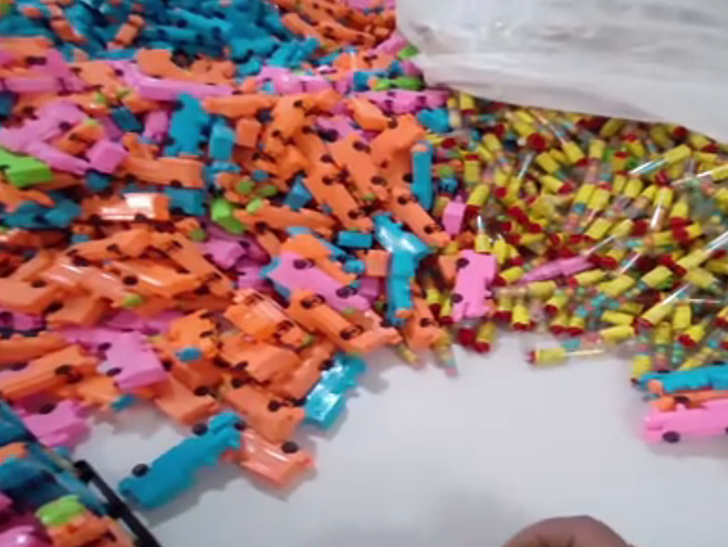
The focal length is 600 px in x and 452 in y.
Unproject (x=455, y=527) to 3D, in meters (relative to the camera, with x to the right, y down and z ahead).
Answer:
(0.056, 0.202, 0.354)

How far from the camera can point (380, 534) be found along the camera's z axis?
35.9cm

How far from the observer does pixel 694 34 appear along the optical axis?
1.734 feet

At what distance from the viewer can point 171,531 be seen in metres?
0.38

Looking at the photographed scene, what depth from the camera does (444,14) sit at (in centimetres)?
60.0

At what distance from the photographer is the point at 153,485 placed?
1.301ft

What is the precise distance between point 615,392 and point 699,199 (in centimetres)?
22.4

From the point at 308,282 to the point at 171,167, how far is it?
17.6cm

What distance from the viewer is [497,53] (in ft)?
1.77

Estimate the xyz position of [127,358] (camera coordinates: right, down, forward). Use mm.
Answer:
(-155, 78, 462)

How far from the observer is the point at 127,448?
0.44m

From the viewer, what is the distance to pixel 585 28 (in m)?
0.56

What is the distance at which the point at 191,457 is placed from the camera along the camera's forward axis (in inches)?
15.65

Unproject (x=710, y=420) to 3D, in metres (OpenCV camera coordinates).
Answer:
(0.232, 0.132, 0.360)
